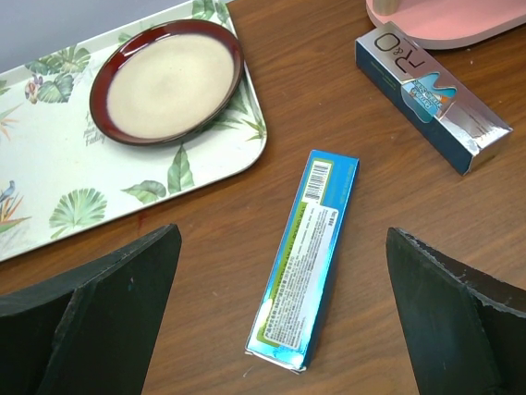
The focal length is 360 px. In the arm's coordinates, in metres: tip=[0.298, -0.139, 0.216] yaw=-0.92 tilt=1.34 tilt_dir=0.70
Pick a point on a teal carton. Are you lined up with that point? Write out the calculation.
Teal carton: at (306, 261)
Spot straight below the gripper: (335, 307)
Error right in the picture ≈ -0.019 m
Error up in the picture ≈ 0.032 m
Picture right, in the arm's axes = (cos(yaw), sin(yaw)) = (cos(-0.92), sin(-0.92)) = (0.606, -0.796)
Picture up, in the arm's axes = (-sin(yaw), cos(yaw)) = (0.796, 0.606)
Move = error right * picture right + error up * picture up = -0.019 * (0.606, -0.796) + 0.032 * (0.796, 0.606) = (0.014, 0.035) m
Target = tip + move = (0.298, -0.139) + (0.014, 0.035) = (0.312, -0.104) m
Length of the move = sqrt(0.014^2 + 0.035^2) = 0.038 m
Lined up (within 0.02 m)? 0.038 >= 0.02, so no
